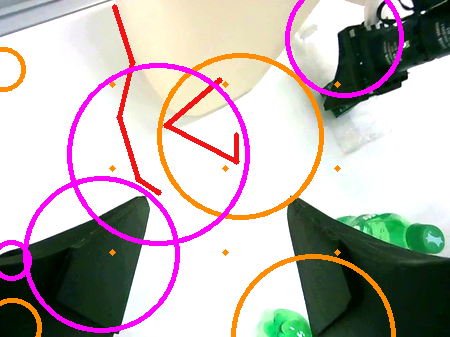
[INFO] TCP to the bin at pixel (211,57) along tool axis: 16.8 centimeters.
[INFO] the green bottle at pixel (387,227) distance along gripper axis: 6.9 centimeters.
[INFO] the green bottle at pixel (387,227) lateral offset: 19.3 centimeters to the right.
